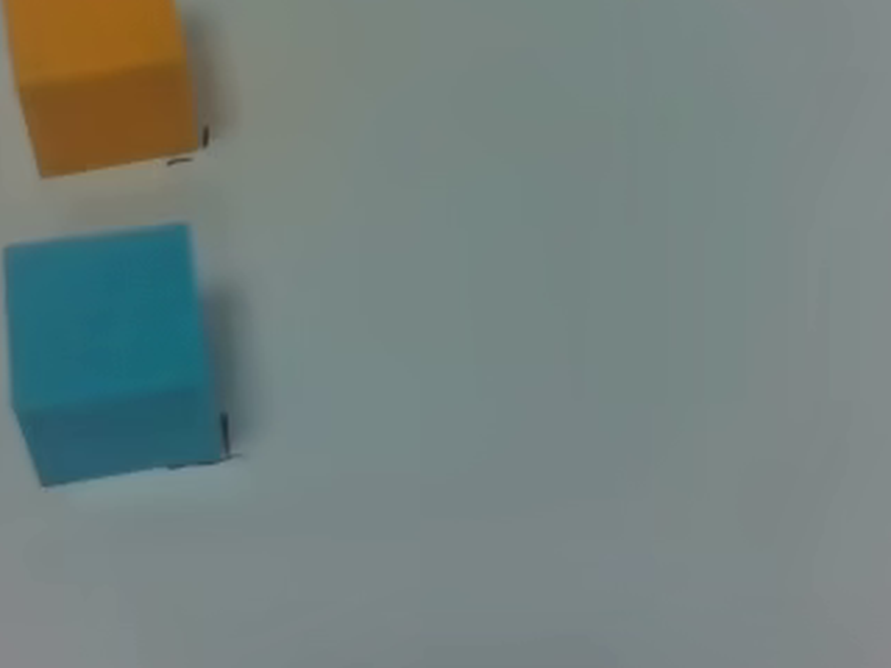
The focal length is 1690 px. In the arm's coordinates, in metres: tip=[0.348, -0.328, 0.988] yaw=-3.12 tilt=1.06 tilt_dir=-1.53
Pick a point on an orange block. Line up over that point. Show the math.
Orange block: pixel (93, 51)
Going straight down, the gripper lands: below the picture
Offset right in the picture: about -0.076 m
Offset up in the picture: about 0.223 m
Picture right, in the arm's axes = (cos(yaw), sin(yaw)) = (cos(-3.12), sin(-3.12)) = (-1.000, -0.022)
Picture up, in the arm's axes = (-sin(yaw), cos(yaw)) = (0.022, -1.000)
Move = offset right * picture right + offset up * picture up = -0.076 * (-1.000, -0.022) + 0.223 * (0.022, -1.000) = (0.081, -0.221) m
Target = tip + move = (0.348, -0.328) + (0.081, -0.221) = (0.429, -0.549) m
Length of the move = sqrt(0.081^2 + (-0.221)^2) = 0.235 m
Lined up before the move (within 0.02 m)? 0.235 >= 0.02, so no
